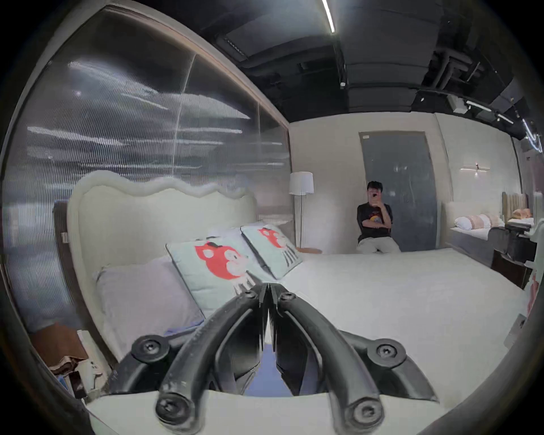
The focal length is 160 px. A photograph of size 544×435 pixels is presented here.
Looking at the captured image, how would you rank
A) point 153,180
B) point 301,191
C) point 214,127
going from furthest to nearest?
point 301,191, point 214,127, point 153,180

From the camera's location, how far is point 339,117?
2.614 meters

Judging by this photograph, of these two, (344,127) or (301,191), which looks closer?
(301,191)

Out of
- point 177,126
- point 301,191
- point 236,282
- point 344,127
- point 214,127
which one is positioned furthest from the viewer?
point 344,127

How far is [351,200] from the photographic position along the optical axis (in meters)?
2.654

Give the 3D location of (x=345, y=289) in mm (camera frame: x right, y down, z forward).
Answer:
(368, 363, 709)

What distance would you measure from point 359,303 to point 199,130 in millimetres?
1506

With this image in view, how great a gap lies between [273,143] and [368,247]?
1988mm

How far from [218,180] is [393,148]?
299.4 cm

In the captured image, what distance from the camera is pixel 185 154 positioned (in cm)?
95.9

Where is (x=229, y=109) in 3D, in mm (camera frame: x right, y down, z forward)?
(-450, -1133, 1416)

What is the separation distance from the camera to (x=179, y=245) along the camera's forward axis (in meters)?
0.593

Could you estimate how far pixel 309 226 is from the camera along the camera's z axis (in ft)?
9.763

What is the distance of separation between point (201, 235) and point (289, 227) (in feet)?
6.135

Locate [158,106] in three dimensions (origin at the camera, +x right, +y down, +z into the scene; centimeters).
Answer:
(-74.7, -73.0, 71.2)

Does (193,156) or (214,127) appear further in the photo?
(214,127)

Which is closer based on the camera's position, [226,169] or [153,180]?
[153,180]

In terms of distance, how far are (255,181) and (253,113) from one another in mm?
982

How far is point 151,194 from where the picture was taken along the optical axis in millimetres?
714

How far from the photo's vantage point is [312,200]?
2943 mm

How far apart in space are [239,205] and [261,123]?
140.7 cm

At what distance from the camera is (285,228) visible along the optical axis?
2536 mm

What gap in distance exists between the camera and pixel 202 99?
1.065 meters
